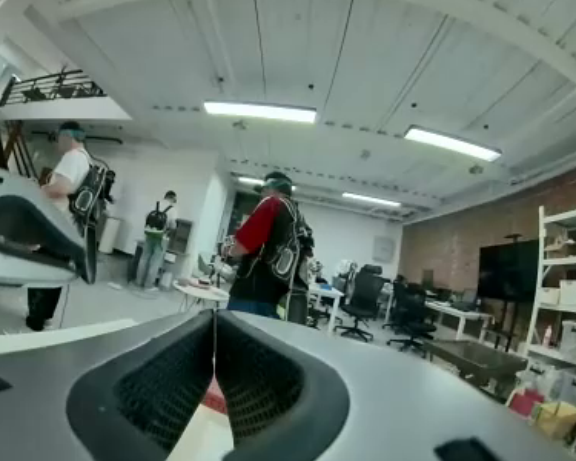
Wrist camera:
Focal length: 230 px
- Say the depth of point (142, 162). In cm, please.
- Maybe 412.8 cm.
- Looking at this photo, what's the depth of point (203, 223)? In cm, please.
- Maybe 446.6 cm.
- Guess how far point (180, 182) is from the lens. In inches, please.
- Approximately 168.9 in.
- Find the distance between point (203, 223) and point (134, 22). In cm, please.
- Somewhere around 365.4 cm.
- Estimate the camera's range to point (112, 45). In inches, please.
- About 65.6 in from the camera.
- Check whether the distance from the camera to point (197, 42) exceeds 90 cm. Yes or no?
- yes
